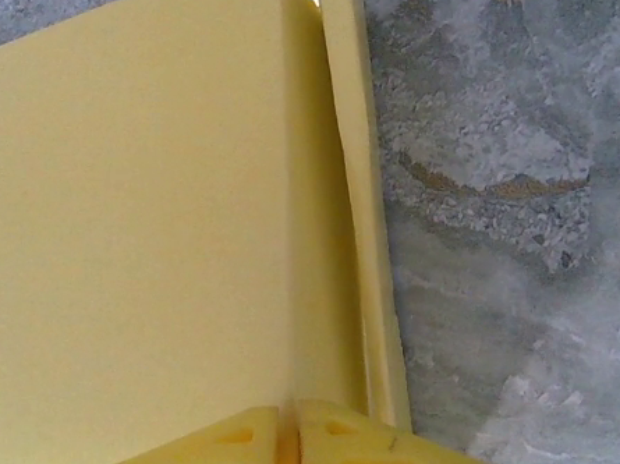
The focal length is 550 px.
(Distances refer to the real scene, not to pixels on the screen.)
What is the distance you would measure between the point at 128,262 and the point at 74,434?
41mm

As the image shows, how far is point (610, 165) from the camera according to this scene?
11.1 cm

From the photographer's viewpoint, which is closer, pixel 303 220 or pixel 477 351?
pixel 303 220

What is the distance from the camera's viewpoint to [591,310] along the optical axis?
0.116 m

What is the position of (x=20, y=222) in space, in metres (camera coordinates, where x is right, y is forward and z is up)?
(-0.070, 0.127, 0.002)

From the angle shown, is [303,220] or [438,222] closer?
[303,220]

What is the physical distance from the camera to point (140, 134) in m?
0.115

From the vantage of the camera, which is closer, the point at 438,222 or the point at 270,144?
the point at 270,144

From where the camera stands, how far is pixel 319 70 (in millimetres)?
115

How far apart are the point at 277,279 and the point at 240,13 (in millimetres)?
53

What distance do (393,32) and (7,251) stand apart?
0.350ft

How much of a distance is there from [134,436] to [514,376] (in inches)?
3.32

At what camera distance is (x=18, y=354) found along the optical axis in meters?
0.126

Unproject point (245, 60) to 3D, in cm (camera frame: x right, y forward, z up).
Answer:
(-1.3, 10.6, 3.4)

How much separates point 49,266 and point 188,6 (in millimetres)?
67

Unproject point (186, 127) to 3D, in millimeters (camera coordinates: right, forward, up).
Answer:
(-25, 110, 21)

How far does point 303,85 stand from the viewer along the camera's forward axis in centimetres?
10.8

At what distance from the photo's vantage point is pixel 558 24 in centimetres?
11.2

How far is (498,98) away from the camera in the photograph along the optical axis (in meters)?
0.119

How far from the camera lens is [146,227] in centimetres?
11.3

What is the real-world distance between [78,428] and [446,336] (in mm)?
86
